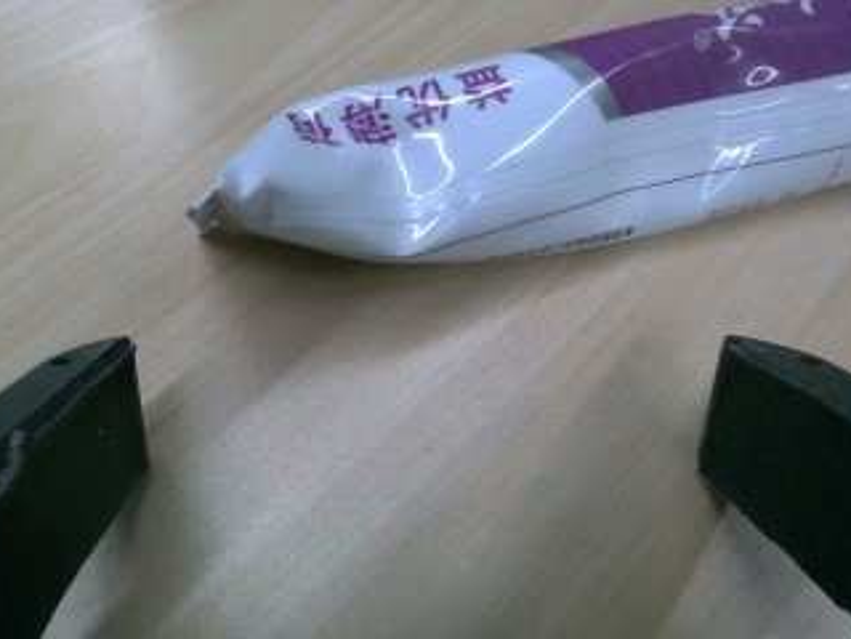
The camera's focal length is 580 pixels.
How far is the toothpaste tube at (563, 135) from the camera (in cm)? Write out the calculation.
Physical size ≈ 3.5 cm
Opposite edges: (544, 47), (588, 245)
Size in pixels = sqrt((588 - 544)^2 + (245 - 47)^2) = 203 px
Distance = focal length * physical size / size in pixels = 580 * 3.5 / 203 = 10.0 cm
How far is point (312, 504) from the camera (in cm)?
9.5
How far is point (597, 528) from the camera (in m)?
0.09
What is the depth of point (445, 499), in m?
0.10
